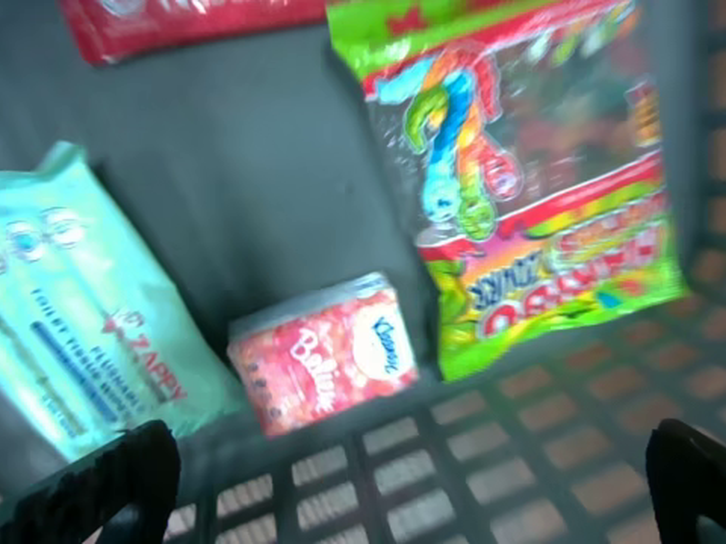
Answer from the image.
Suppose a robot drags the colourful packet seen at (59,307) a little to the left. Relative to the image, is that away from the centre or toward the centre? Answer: away from the centre
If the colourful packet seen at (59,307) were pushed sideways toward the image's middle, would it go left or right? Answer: right
